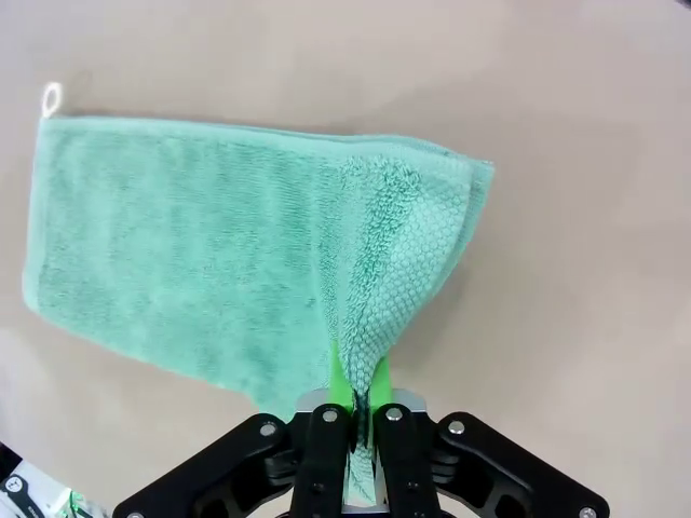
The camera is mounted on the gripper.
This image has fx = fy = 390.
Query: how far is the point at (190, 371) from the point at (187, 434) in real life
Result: They're about 84 millimetres apart.
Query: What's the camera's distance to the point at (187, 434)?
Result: Estimated at 284 millimetres.
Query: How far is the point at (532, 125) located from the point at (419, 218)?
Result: Roughly 132 millimetres.
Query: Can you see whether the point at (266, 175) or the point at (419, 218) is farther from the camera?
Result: My answer is the point at (266, 175).
